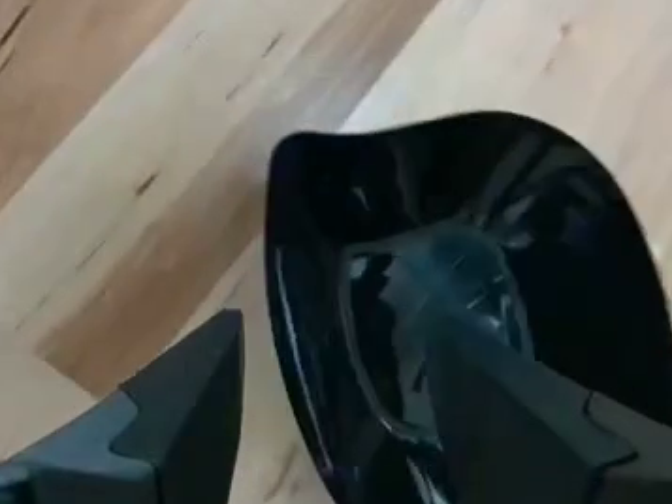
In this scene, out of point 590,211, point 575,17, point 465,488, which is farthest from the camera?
point 575,17

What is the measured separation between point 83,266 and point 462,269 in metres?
0.085

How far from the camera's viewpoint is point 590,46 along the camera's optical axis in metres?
0.166

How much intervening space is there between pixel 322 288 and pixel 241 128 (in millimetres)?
40

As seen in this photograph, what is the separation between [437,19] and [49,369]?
12.1cm

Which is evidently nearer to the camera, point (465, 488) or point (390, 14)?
point (465, 488)

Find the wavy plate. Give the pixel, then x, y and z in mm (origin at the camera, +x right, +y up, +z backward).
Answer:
(494,252), at (37, 0, -145)

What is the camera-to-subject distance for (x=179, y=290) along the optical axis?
0.423ft

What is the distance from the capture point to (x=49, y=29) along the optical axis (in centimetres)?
12.3

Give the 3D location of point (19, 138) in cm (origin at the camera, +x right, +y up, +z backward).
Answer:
(-6.5, 2.3, -12.0)

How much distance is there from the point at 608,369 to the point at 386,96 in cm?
8.0

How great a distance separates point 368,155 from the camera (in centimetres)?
12.1

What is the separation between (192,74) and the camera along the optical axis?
132 mm

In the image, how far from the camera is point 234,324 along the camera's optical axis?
0.098 metres

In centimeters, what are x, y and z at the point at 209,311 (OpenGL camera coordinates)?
(-2.7, -1.3, -13.1)

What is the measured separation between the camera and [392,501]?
127 mm

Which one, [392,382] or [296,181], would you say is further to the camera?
[392,382]

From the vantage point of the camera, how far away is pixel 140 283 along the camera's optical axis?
4.97 inches
